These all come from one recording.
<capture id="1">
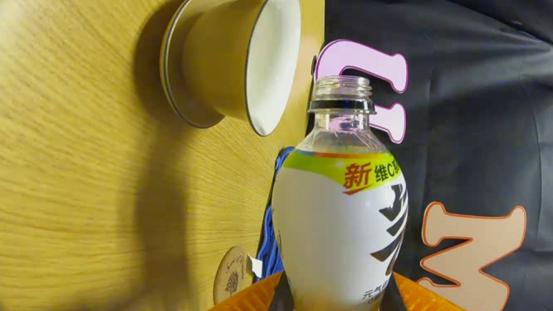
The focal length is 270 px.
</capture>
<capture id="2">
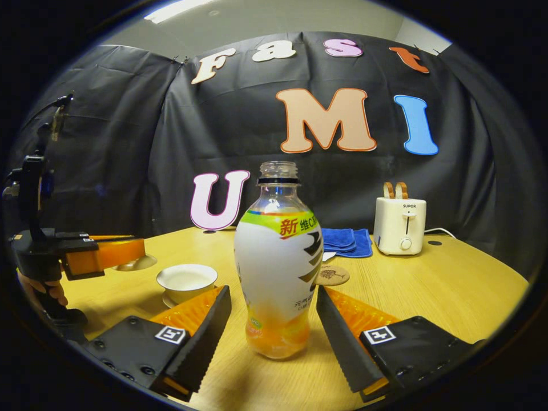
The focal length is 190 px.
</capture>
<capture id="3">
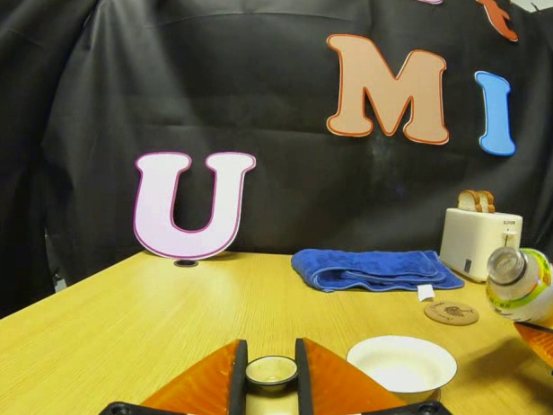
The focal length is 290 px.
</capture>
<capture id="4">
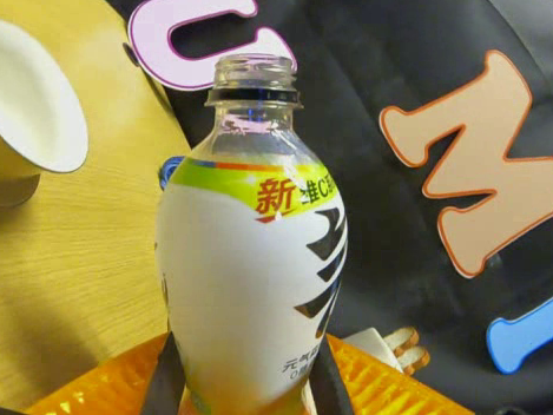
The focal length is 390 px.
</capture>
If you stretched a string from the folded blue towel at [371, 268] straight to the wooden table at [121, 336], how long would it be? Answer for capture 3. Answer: Best guess: 434 mm.
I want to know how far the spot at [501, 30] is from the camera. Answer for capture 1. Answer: Estimated at 519 mm.
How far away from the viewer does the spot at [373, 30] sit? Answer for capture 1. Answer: Roughly 652 mm.
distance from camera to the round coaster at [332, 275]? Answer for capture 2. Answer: Around 309 mm.
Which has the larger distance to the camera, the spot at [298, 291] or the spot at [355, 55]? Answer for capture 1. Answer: The spot at [355, 55] is the farther one.
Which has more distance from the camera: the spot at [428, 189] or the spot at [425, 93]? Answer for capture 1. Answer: I'd go with the spot at [425, 93].
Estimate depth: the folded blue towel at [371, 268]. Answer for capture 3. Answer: Around 510 mm.
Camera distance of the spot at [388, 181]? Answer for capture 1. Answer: It's 83 mm away.
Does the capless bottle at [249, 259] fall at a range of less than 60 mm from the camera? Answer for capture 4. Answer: No.
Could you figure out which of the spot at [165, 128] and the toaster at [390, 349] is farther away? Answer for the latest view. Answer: The spot at [165, 128] sits farther back.
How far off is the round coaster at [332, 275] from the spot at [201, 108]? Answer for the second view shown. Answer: About 966 mm apart.
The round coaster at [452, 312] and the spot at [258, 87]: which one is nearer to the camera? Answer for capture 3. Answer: Closer: the round coaster at [452, 312]
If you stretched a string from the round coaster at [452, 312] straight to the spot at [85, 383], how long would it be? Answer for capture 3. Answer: Somewhere around 459 mm.
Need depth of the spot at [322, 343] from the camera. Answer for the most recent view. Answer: About 126 mm from the camera.
